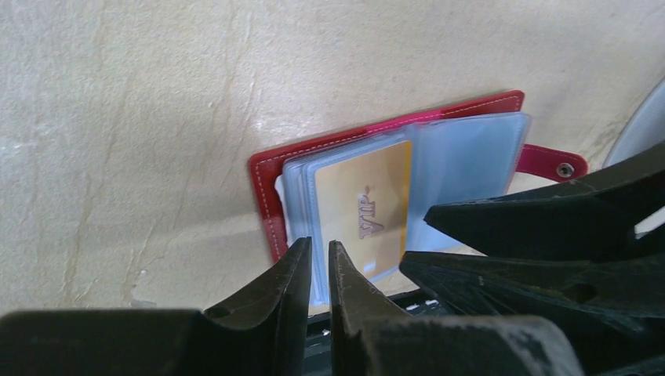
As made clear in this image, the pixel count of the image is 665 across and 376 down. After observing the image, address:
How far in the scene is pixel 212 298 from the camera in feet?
0.578

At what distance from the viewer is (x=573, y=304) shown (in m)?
0.113

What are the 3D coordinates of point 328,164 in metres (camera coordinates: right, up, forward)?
(-0.004, 0.012, 0.155)

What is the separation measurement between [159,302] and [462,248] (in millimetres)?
190

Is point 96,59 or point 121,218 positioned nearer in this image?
point 96,59

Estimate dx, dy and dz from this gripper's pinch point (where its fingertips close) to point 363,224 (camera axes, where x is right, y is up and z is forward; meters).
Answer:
(0.022, 0.006, 0.033)

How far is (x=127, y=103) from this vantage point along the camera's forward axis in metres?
0.117

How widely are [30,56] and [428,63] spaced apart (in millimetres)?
153

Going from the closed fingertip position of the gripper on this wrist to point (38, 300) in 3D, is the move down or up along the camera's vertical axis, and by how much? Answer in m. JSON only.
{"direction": "down", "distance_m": 0.021}

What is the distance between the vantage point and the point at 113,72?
0.111 metres

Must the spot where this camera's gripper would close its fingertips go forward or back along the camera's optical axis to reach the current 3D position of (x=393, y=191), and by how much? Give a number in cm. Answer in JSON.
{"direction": "forward", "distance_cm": 3.1}

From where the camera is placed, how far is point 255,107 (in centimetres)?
13.8

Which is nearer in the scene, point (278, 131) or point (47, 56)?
point (47, 56)

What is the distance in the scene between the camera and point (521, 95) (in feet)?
0.658

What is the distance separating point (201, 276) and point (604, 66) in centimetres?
28.6

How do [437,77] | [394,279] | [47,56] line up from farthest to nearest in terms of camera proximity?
[394,279] > [437,77] > [47,56]

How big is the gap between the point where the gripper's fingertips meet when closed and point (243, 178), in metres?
0.045

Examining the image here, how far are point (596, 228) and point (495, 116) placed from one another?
0.245 feet

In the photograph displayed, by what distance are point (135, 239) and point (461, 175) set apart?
0.557 ft

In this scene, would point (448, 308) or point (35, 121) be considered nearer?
point (35, 121)

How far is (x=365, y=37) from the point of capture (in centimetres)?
14.4

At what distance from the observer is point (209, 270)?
16.7cm

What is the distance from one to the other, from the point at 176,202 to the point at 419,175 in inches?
4.75

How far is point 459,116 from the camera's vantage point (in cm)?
18.5

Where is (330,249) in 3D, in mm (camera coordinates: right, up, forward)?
(-3, -22, 127)

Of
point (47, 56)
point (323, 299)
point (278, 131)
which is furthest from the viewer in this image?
point (323, 299)

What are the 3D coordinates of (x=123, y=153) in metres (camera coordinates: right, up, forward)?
(-0.080, 0.014, 0.124)
